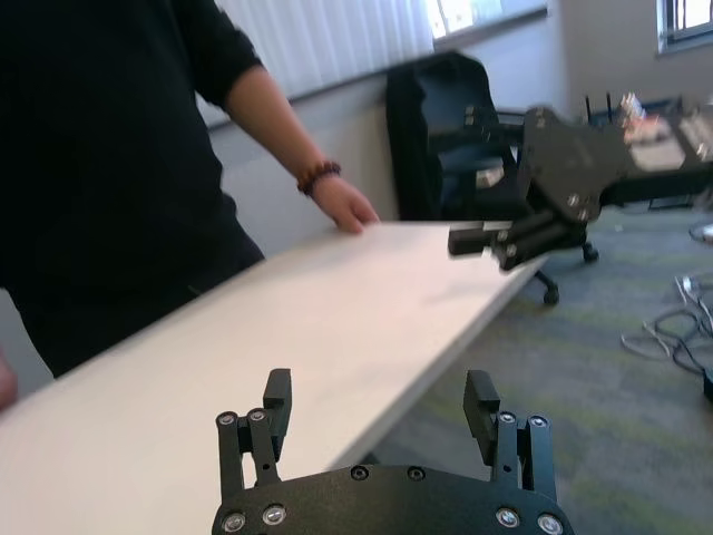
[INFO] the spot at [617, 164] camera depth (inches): 9.1
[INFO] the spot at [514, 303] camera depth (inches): 70.2
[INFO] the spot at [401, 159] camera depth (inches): 69.7
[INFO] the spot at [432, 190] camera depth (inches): 69.4
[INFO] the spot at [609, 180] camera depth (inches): 9.0
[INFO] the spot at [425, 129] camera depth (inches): 67.1
